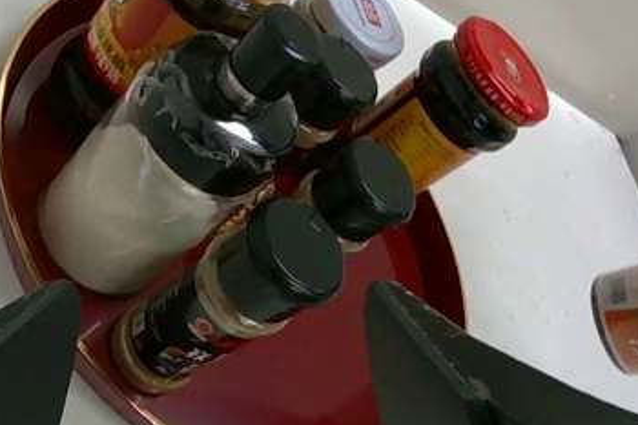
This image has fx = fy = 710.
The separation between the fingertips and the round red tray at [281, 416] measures 205 millimeters.
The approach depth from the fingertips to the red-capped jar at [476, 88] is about 189 millimeters.
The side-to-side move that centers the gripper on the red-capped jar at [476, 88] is 121 millimeters right.
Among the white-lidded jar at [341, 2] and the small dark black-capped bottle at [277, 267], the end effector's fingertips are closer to the small dark black-capped bottle.
